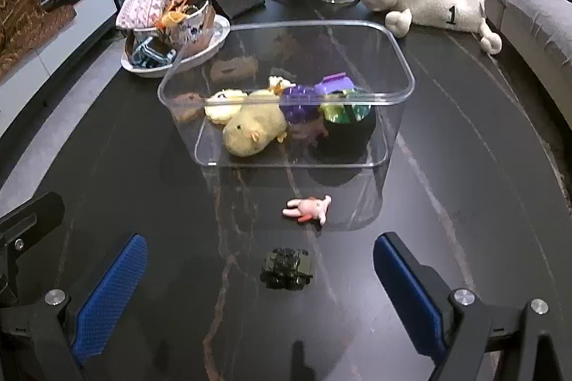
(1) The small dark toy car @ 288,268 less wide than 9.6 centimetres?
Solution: Yep
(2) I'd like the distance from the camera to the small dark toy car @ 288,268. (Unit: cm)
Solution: 22 centimetres
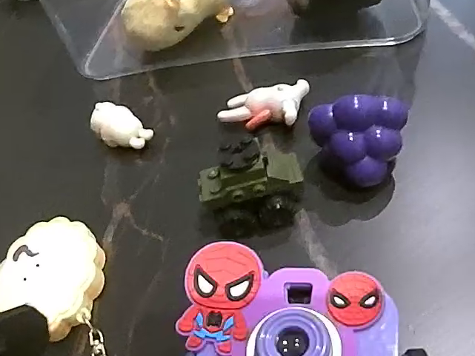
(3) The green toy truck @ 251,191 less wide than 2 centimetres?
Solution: Nope
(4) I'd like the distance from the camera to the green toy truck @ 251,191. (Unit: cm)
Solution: 17 centimetres
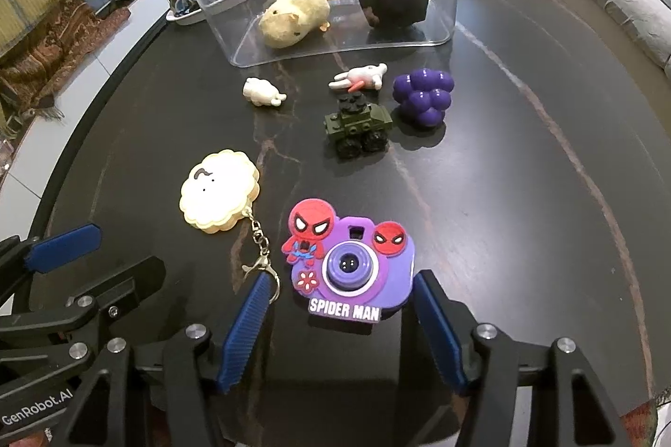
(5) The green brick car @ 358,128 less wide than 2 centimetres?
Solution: Nope
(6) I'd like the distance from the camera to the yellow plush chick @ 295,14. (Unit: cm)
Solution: 20 centimetres
